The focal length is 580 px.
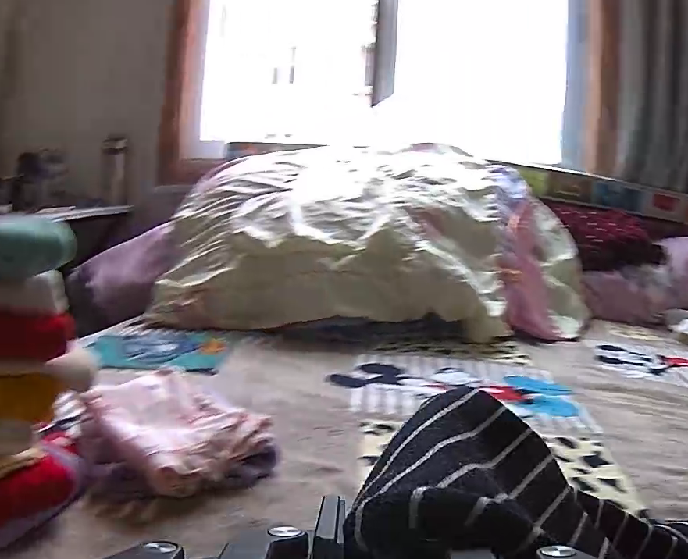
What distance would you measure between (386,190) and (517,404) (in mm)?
661

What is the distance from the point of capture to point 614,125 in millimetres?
1820

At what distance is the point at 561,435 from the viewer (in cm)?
69.8

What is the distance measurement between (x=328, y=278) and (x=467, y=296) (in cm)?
27.2

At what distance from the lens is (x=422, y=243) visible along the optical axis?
47.15 inches

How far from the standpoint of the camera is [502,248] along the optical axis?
4.373 ft

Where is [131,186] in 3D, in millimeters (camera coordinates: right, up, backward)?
(-758, 350, -1986)

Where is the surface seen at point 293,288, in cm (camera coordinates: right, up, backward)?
(-9.8, -1.7, -112.2)

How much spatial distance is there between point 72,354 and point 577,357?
0.97 m

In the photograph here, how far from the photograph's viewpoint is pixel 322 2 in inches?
76.15

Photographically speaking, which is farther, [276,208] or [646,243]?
[646,243]

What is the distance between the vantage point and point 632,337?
4.341ft

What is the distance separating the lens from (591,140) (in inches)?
73.59

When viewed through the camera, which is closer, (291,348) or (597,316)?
(291,348)

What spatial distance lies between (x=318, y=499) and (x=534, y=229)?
1.21 m

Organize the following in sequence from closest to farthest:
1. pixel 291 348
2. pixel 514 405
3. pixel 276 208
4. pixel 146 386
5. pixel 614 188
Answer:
1. pixel 146 386
2. pixel 514 405
3. pixel 291 348
4. pixel 276 208
5. pixel 614 188

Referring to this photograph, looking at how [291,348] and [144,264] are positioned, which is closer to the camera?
[291,348]

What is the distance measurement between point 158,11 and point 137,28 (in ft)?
0.33

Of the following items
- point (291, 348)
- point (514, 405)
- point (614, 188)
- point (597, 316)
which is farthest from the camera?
point (614, 188)

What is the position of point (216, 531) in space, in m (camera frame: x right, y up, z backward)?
(-0.111, -0.212, -0.455)

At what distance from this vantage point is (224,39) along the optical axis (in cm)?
197.2

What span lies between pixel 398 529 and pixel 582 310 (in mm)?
1437

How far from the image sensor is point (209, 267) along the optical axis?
1.20 meters
